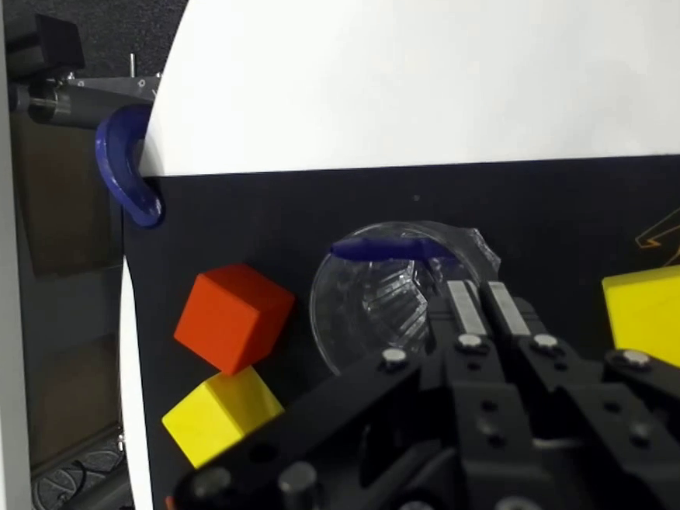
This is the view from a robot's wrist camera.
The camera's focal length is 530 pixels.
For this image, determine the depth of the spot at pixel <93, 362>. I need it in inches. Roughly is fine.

31 in

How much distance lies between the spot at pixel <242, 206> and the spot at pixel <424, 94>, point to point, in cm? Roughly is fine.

15 cm

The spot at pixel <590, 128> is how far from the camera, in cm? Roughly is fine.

28 cm

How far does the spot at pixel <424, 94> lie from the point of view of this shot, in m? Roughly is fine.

0.32 m

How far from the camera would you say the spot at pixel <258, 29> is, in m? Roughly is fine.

0.36 m

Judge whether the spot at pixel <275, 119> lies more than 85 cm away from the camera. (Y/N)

N

